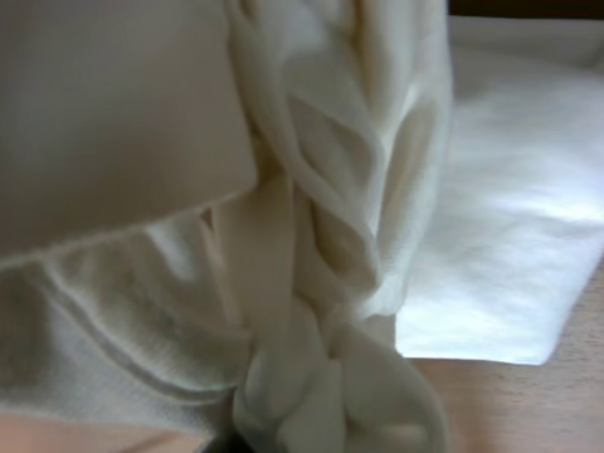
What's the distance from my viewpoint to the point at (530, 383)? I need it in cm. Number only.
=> 23.1
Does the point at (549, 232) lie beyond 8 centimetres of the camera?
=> Yep.
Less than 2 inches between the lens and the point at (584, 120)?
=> Nope.
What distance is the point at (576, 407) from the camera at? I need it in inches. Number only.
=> 9.3
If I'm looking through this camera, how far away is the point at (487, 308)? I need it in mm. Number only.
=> 198
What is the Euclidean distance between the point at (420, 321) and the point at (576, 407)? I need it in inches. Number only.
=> 4.7
